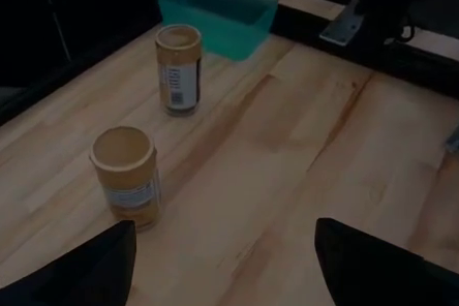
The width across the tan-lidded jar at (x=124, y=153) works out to 2.2 in.
